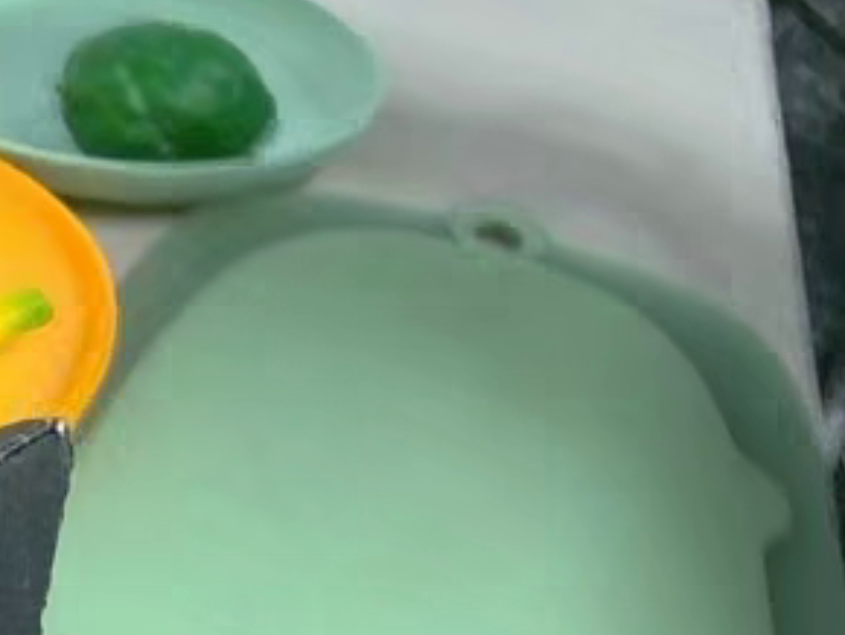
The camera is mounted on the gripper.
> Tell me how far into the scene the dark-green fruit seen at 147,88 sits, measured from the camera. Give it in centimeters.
Roughly 38.5 centimeters from the viewpoint.
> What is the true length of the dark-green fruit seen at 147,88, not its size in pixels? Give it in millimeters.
That's around 72 millimeters.
